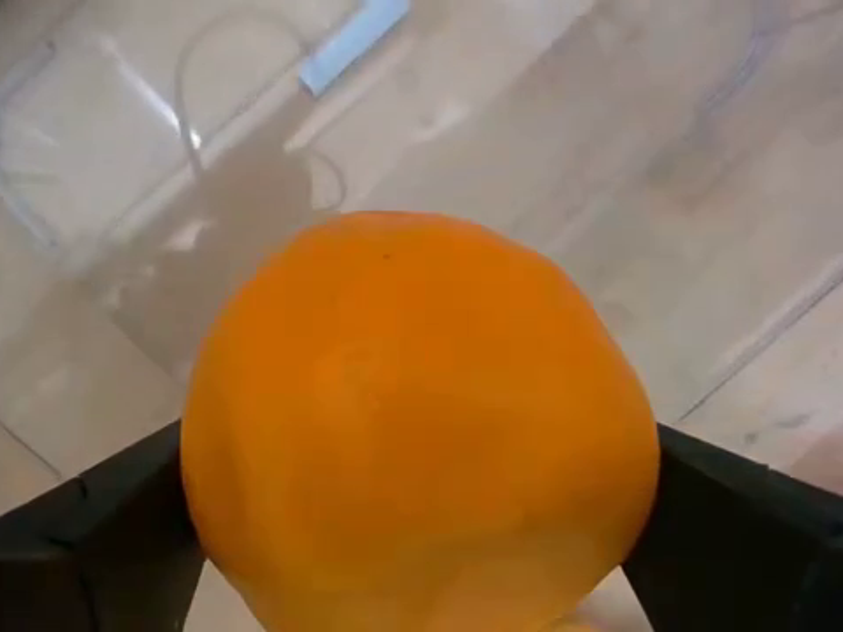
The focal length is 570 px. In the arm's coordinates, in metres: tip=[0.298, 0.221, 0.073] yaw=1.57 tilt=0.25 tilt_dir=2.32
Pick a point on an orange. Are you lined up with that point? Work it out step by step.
Orange: pixel (418, 422)
Where the gripper would land: (397, 420)
Error right in the picture ≈ -0.009 m (as if seen from straight overhead; perspective puts the point's pixel right of the landing spot)
Error up in the picture ≈ 0.015 m
Picture right, in the arm's axes = (cos(yaw), sin(yaw)) = (cos(1.57), sin(1.57)) = (0.001, 1.000)
Picture up, in the arm's axes = (-sin(yaw), cos(yaw)) = (-1.000, 0.001)
Move = error right × picture right + error up × picture up = -0.009 × (0.001, 1.000) + 0.015 × (-1.000, 0.001) = (-0.015, -0.009) m
New position = tip + move = (0.298, 0.221) + (-0.015, -0.009) = (0.283, 0.212) m
Distance to move = √((-0.015)² + (-0.009)²) = 0.017 m
Lined up (within 0.02 m)? 0.017 < 0.02, so yes
